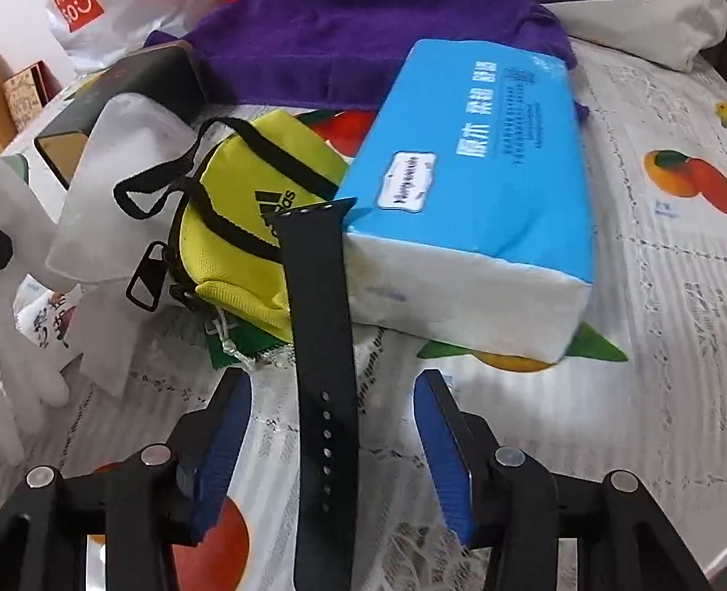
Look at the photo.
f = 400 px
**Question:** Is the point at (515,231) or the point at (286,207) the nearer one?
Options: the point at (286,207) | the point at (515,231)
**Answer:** the point at (515,231)

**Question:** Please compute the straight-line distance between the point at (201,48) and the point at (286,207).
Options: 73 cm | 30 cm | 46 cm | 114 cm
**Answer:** 30 cm

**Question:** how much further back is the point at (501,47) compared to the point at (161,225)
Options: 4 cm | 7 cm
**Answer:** 4 cm

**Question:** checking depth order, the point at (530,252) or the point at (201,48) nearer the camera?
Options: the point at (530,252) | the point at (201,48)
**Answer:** the point at (530,252)

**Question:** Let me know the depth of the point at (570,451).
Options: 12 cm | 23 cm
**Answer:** 12 cm

